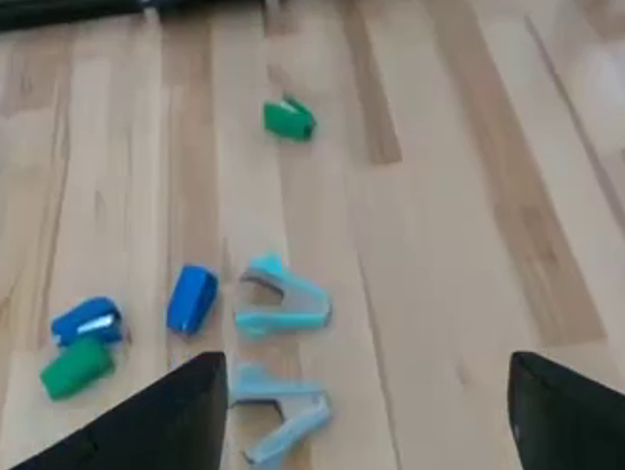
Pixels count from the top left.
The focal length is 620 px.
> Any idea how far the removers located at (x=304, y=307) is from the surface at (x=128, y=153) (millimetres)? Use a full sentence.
Measured point to point, the removers located at (x=304, y=307) and the surface at (x=128, y=153) are 194 mm apart.
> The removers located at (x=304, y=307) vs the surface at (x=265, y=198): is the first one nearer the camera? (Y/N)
Y
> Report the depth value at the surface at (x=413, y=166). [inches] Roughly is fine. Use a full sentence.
In camera coordinates, the surface at (x=413, y=166) has a depth of 17 in.
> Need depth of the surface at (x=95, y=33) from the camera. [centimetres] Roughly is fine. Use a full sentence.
The range from the camera to the surface at (x=95, y=33) is 55 cm.
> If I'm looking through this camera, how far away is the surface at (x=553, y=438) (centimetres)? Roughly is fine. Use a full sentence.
The distance between the lens and the surface at (x=553, y=438) is 9 cm.
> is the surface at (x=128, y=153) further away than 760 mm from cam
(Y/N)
N
